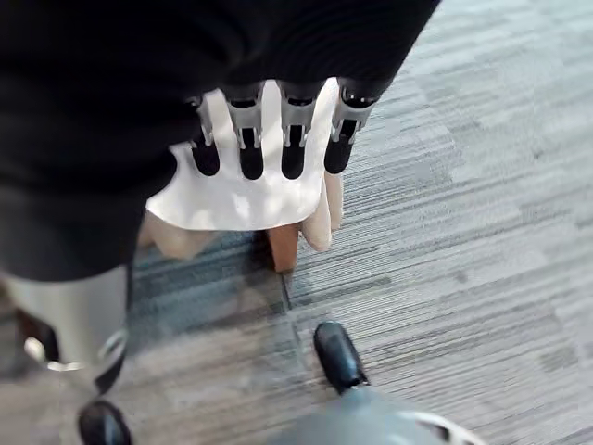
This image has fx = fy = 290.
Operator: For this image, determine the depth of the surface at [16, 260].
Robot: 6.1 cm
Operator: How far away does the surface at [170, 182] sit from the point where this was shot?
Robot: 6.3 cm
Operator: depth of the surface at [298, 292]
Robot: 59.4 cm
Operator: Work out how far the surface at [298, 292] is from the surface at [278, 205].
Robot: 39.9 cm
Operator: If I'm looking through this camera, how far away is the surface at [328, 311]?
Robot: 58.4 cm
Operator: Checking: how far is the surface at [180, 421] from my camera right now?
Robot: 53.6 cm
Operator: From the camera, how far is the surface at [384, 68]?
Robot: 7.3 cm
Operator: Camera distance of the surface at [278, 205]?
Robot: 22.0 cm
